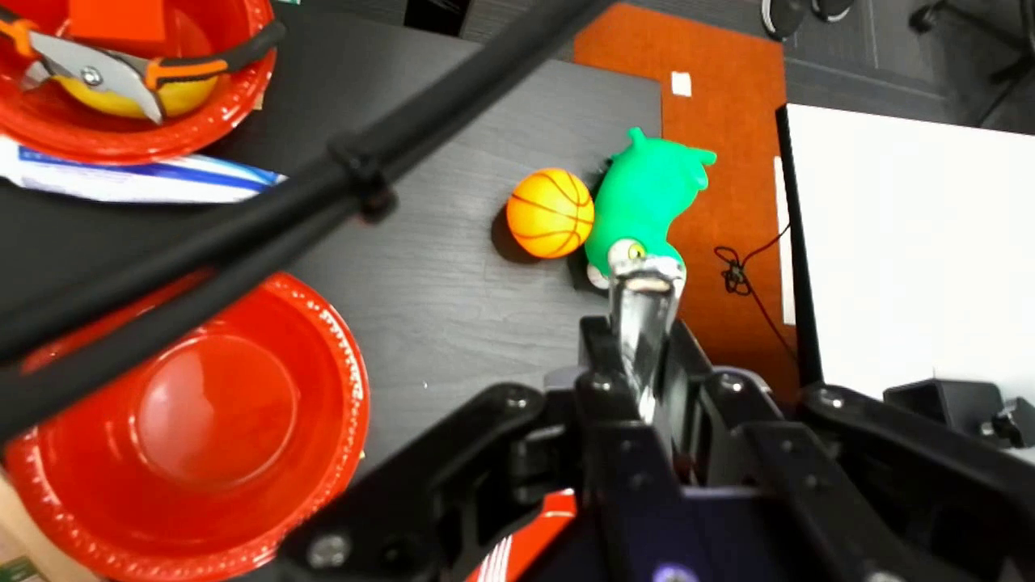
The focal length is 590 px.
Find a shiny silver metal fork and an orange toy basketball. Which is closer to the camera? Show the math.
Shiny silver metal fork: pixel (640, 323), depth ≈ 15.2 cm
Orange toy basketball: pixel (550, 212), depth ≈ 40.6 cm
Compare the depths: 15.2 < 40.6
Closer: shiny silver metal fork
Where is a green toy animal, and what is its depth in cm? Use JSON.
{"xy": [647, 189], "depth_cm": 43.9}
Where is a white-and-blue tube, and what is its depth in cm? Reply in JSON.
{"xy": [154, 179], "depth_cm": 35.2}
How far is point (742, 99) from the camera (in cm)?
161.4
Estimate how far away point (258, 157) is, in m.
0.408
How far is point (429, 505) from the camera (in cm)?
9.2
